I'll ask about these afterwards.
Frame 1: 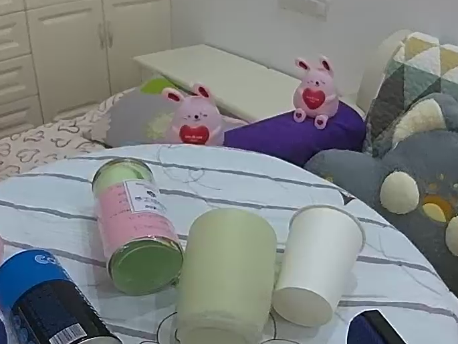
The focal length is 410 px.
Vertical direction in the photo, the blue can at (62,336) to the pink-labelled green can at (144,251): up.
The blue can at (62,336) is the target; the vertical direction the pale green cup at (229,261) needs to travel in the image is down.
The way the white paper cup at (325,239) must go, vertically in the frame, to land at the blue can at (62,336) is down.
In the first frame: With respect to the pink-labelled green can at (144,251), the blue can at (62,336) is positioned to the left in the frame.
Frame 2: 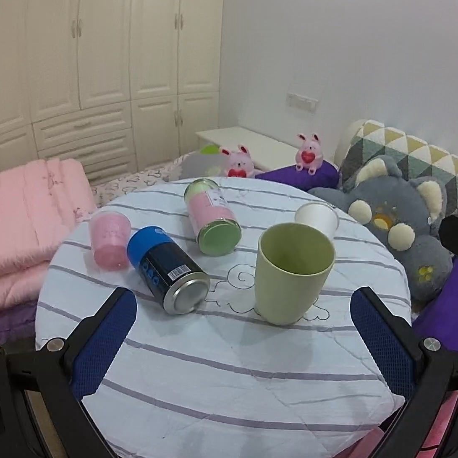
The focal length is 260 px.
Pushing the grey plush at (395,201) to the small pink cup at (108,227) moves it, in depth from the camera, closer
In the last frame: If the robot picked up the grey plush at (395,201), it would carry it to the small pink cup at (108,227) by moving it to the left in the frame.
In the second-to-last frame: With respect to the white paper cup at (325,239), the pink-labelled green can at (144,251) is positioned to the left in the frame.
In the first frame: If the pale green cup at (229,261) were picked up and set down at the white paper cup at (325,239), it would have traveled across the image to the right.
